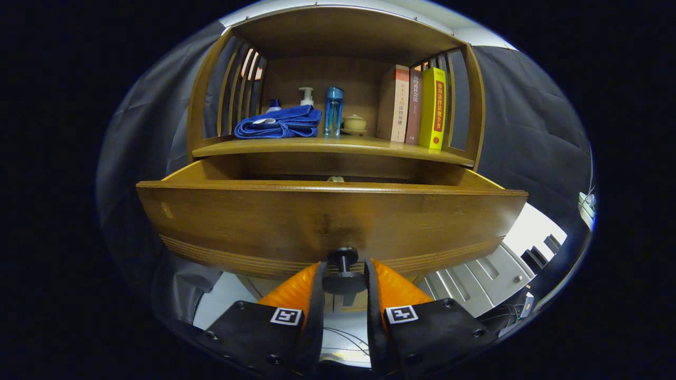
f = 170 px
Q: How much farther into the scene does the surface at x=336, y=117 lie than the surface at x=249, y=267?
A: 34.8 cm.
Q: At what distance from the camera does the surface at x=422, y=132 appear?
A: 40.9 cm.
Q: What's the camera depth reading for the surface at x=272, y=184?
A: 12.4 cm.
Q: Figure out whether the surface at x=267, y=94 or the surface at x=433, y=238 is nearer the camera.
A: The surface at x=433, y=238.
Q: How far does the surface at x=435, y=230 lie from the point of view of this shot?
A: 15.6 cm.
